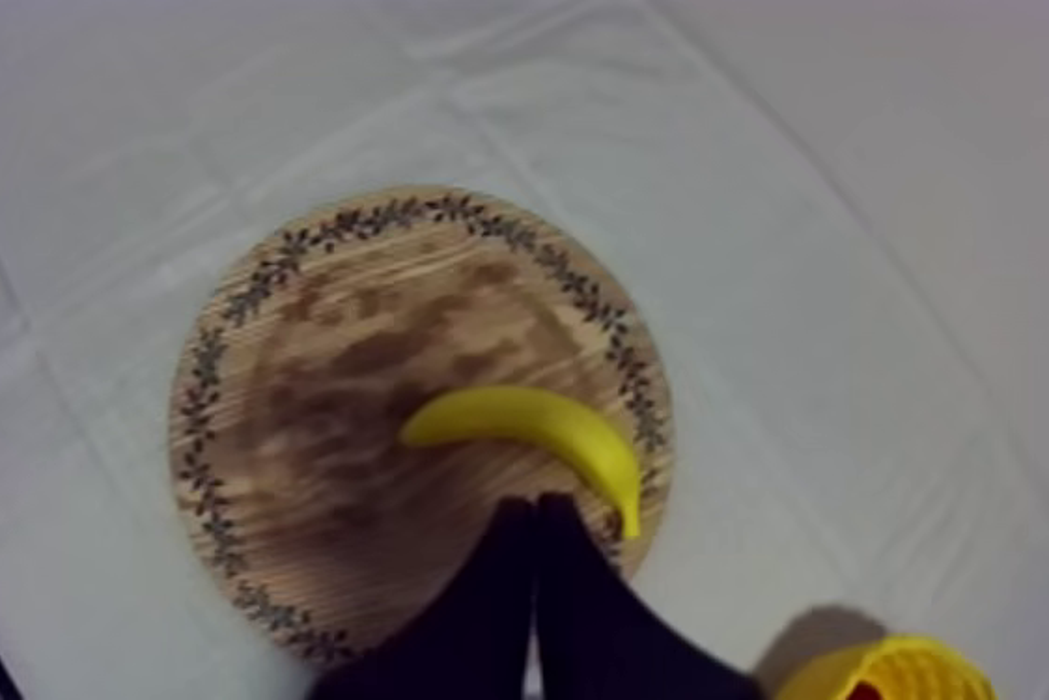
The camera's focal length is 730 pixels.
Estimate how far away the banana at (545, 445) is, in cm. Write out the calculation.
True size ≈ 12.3 cm
Edge pixels: (435, 398), (637, 485)
Size in pixels = √((637 − 435)² + (485 − 398)²) = 220 px
Distance from the camera = focal length × true size / size in pixels = 730 × 12.3 / 220 = 40.8 cm
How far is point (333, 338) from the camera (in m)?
0.42
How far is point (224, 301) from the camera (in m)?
0.41
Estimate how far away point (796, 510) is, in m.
0.46
